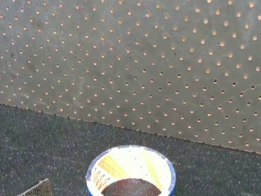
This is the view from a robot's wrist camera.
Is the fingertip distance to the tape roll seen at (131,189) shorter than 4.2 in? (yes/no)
no
